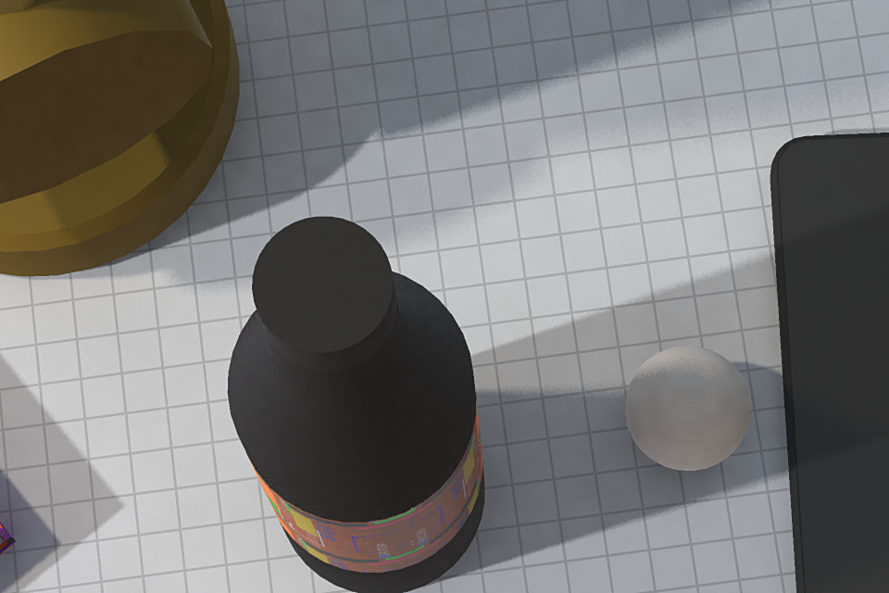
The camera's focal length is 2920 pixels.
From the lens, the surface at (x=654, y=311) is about 0.854 meters away.
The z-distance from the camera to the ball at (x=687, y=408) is 0.810 meters.
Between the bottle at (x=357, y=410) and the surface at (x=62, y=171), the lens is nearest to the bottle at (x=357, y=410).
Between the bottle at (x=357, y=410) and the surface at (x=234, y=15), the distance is 0.245 meters.
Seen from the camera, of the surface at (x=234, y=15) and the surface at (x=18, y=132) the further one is the surface at (x=234, y=15).
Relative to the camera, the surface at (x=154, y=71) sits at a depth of 0.768 meters.
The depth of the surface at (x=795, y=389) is 0.838 meters.
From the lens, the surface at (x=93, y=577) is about 0.839 meters away.
